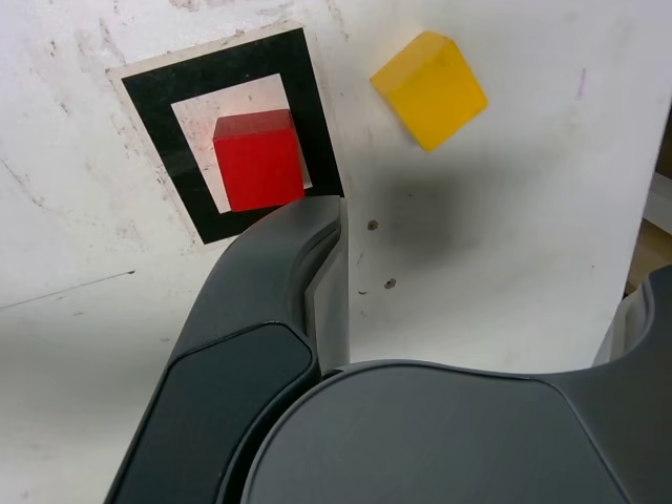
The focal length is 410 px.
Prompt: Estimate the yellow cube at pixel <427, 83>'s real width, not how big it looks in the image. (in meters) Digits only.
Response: 0.04

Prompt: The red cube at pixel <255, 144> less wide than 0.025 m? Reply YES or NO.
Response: NO

